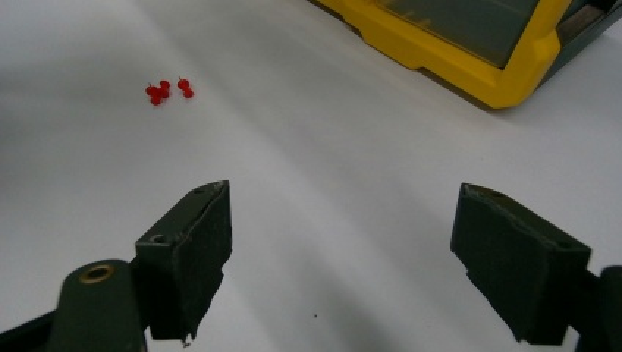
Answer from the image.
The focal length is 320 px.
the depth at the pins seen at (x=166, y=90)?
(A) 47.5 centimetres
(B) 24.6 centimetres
B
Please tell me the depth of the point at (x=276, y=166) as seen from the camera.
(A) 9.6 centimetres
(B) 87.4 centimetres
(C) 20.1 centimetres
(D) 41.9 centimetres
C
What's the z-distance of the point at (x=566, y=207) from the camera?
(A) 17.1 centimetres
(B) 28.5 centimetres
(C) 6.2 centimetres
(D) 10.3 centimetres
A
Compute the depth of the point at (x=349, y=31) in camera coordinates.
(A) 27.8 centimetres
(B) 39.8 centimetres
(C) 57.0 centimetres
A
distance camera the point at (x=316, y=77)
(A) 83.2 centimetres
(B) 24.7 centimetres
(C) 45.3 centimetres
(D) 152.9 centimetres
B
